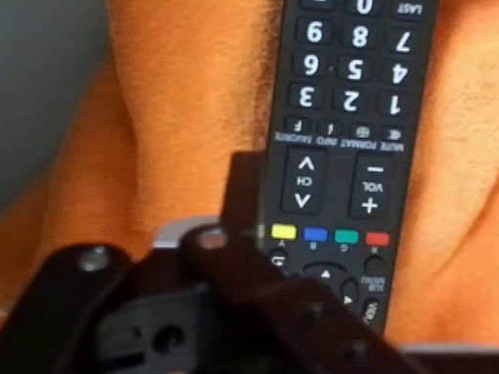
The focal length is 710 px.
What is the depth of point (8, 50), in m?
0.265
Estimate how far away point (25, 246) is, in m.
0.250
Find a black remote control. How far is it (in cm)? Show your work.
Pixel: (366, 52)
Endpoints: (278, 53), (426, 73)
Span in the image = sqrt((426 - 278)^2 + (73 - 53)^2) = 149 px
Actual span ≈ 4.8 cm
Depth = focal length * actual span / span in the image = 710 * 4.8 / 149 = 22.9 cm
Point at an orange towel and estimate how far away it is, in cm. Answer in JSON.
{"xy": [178, 4], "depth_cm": 20.3}
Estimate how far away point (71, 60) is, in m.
0.268
